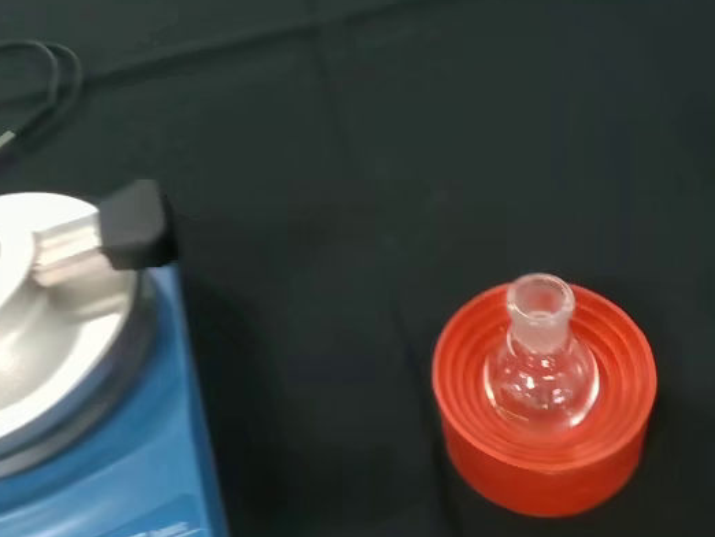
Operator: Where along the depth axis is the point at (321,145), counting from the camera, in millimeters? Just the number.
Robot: 542
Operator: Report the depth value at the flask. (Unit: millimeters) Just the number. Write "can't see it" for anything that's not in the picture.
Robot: 345
